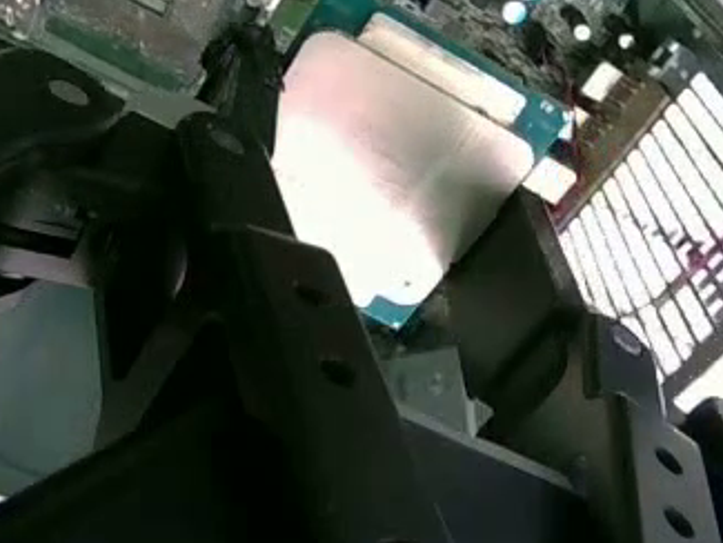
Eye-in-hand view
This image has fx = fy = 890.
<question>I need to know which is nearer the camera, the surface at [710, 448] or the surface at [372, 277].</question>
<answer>surface at [710, 448]</answer>
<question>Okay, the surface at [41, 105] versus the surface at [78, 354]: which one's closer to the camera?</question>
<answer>surface at [41, 105]</answer>
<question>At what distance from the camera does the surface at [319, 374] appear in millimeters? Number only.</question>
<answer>77</answer>
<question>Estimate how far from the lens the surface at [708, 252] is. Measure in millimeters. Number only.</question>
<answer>231</answer>
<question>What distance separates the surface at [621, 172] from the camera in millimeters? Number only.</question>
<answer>295</answer>
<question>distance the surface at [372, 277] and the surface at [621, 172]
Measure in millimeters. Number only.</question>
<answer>163</answer>
